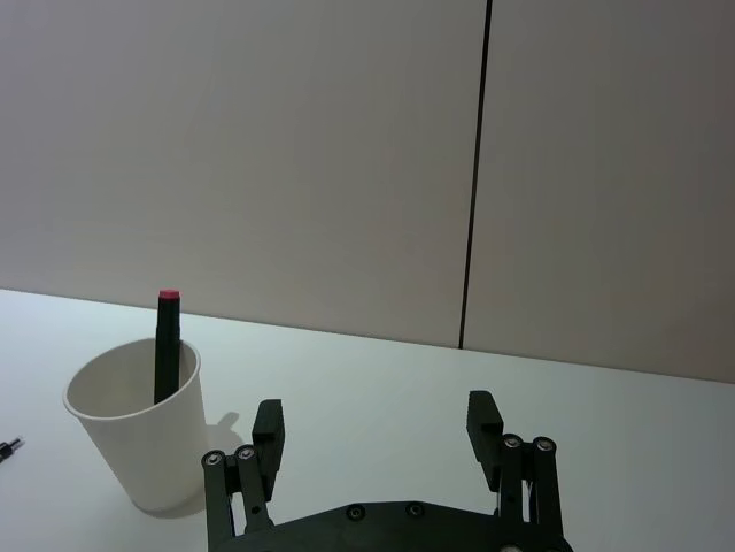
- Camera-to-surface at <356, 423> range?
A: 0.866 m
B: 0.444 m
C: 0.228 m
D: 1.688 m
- B
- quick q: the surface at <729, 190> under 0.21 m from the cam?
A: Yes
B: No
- B
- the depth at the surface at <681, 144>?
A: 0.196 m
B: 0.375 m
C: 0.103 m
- B
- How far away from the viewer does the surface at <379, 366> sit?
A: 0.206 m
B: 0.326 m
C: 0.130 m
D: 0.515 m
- D
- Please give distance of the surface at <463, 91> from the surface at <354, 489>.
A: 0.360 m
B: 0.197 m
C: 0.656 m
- A
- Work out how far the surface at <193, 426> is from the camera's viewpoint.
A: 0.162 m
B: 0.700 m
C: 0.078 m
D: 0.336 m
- D
